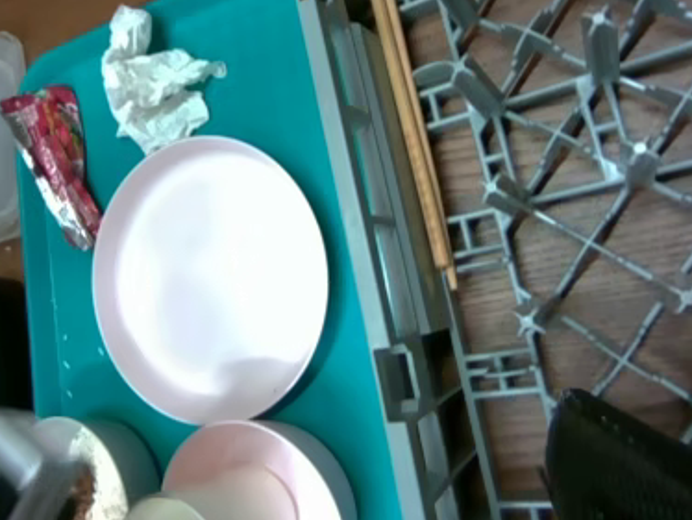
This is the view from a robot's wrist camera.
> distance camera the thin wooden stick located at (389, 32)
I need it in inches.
12.7 in.
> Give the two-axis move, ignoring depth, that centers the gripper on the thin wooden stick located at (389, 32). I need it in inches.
2.7 in to the right, then 0.7 in up.
